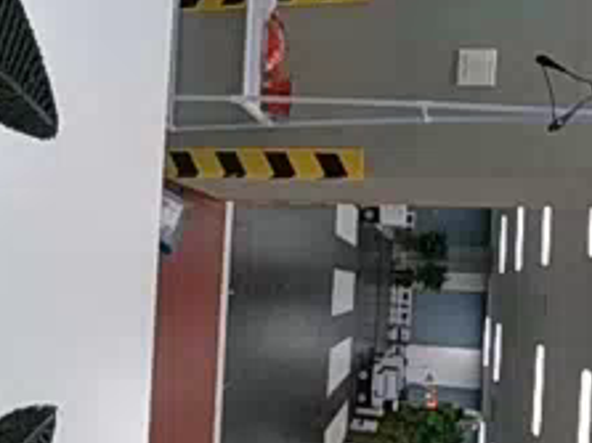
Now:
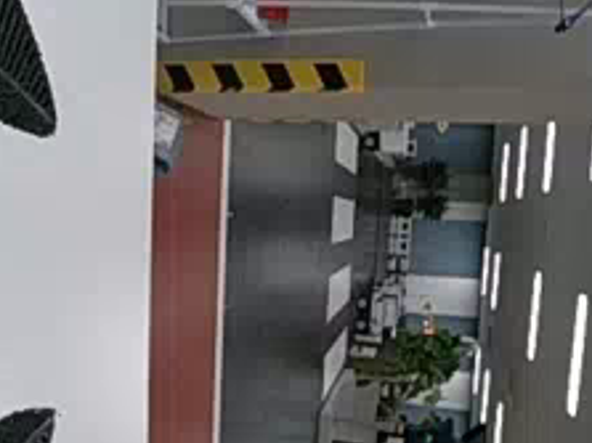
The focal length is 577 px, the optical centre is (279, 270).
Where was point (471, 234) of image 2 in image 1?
[471, 304]
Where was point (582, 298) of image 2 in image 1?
[587, 374]
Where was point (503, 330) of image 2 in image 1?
[506, 403]
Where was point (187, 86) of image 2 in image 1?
[191, 171]
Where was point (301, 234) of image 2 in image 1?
[301, 309]
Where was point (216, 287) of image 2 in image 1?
[215, 365]
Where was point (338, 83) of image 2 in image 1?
[338, 171]
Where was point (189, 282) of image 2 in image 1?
[189, 361]
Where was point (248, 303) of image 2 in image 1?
[247, 380]
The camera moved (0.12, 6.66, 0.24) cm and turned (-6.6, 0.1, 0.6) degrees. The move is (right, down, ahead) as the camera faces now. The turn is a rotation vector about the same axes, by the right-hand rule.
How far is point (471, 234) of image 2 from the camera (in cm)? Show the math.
Same point in image 1: (471, 304)
Lens distortion: small
Without the rotation = (471, 304) rotated by (6.6, -0.1, -0.6) degrees = (470, 235)
Shift in x = 470 − 471 = -1 px, too small to triangulate
Depth by eye ≈ 1057.3 cm
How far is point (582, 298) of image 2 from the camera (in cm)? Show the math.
Same point in image 1: (587, 374)
Lens distortion: small
Without the rotation = (587, 374) rotated by (6.6, -0.1, -0.6) degrees = (582, 303)
Shift in y = 303 − 298 = 5 px, too small to triangulate
Depth by eye ≈ 602.0 cm
